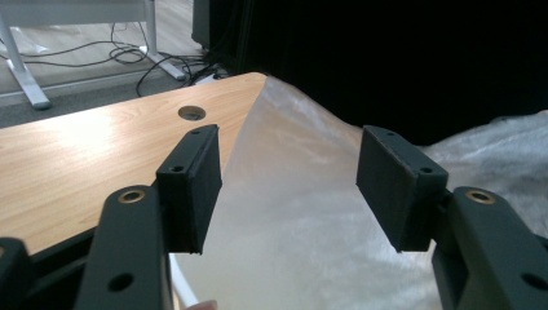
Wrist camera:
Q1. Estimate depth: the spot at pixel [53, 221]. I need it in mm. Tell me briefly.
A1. The range from the camera to the spot at pixel [53, 221] is 299 mm.

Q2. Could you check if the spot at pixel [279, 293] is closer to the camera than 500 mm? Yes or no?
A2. Yes

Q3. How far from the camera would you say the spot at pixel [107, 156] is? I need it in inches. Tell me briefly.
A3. Relative to the camera, the spot at pixel [107, 156] sits at a depth of 15.1 in.

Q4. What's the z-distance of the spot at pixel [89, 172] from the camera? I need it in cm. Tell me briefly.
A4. The z-distance from the camera to the spot at pixel [89, 172] is 35.8 cm.

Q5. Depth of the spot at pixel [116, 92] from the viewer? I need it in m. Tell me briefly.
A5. The spot at pixel [116, 92] is at a depth of 1.557 m.

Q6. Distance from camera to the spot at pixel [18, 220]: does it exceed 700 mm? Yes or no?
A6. No

